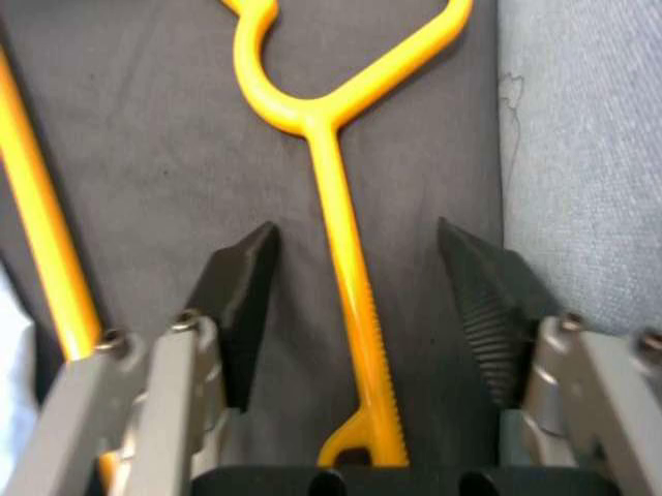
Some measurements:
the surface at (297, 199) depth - 153 millimetres.
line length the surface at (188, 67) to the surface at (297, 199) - 70 millimetres.
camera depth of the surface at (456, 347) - 152 millimetres.
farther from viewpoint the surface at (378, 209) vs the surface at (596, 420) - The surface at (378, 209).
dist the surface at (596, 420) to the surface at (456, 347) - 85 millimetres.
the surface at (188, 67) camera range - 157 millimetres.
